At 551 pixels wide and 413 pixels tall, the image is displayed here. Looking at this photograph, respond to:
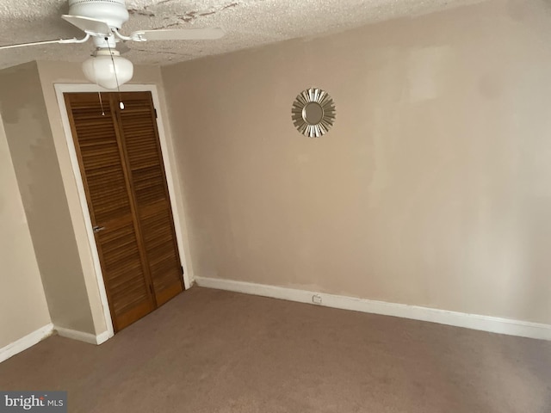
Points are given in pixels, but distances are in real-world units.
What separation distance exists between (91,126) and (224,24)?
1484 millimetres

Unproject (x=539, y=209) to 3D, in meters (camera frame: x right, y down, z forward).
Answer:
(1.73, 0.02, 2.66)

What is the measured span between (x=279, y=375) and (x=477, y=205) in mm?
1792

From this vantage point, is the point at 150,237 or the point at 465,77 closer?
the point at 465,77

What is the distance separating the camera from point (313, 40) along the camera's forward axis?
3104mm

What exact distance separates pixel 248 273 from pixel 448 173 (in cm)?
202

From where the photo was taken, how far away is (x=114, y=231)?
3408mm

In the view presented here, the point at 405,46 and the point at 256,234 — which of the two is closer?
the point at 405,46

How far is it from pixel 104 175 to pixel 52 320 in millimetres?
1367

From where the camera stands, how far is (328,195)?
3.33 meters

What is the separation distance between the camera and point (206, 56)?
3.55 metres

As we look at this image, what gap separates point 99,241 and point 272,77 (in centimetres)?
194

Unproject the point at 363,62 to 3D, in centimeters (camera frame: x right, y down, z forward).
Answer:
(65, -105, 297)

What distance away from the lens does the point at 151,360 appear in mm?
3023

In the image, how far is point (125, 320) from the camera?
11.5ft

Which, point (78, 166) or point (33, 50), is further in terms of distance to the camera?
point (78, 166)

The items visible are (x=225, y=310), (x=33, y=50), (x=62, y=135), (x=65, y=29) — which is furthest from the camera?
(x=225, y=310)

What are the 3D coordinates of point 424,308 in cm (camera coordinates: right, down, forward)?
(117, 80, 318)

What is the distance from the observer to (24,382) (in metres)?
2.91

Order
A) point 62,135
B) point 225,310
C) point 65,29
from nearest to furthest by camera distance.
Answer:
point 65,29
point 62,135
point 225,310

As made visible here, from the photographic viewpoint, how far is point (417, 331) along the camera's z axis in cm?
305

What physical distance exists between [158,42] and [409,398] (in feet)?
9.00

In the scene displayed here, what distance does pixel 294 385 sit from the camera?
2617 mm
